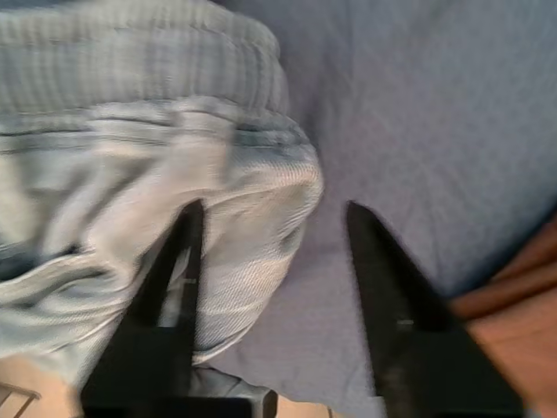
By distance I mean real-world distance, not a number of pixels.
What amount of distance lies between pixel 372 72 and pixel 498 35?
0.05 meters

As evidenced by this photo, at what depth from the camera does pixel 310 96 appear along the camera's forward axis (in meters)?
0.18

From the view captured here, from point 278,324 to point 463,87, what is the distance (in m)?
0.18

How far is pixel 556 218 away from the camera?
0.19 meters

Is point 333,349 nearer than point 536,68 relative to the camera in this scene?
No

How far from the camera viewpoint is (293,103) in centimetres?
18.6

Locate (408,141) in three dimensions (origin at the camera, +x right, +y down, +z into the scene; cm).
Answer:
(6.2, -3.2, 18.7)

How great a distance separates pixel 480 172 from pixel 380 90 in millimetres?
63

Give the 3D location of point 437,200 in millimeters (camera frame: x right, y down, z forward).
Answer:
(81, -5, 200)

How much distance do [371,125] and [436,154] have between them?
34 mm

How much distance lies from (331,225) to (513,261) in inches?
3.85

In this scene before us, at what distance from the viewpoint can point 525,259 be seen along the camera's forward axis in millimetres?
208

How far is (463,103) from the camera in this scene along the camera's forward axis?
173 millimetres

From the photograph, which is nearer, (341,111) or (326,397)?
(341,111)

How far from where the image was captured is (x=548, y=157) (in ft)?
0.59

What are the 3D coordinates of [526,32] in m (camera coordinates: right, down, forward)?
(0.097, -0.070, 0.156)

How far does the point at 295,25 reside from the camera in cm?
16.8

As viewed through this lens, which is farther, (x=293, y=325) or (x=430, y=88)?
(x=293, y=325)

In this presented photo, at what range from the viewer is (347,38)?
167 mm

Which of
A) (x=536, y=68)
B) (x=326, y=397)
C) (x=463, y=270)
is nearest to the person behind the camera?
(x=536, y=68)

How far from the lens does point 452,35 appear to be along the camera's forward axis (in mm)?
160

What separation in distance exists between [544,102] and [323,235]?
0.385 feet

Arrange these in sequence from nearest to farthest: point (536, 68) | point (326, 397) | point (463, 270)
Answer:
point (536, 68), point (463, 270), point (326, 397)
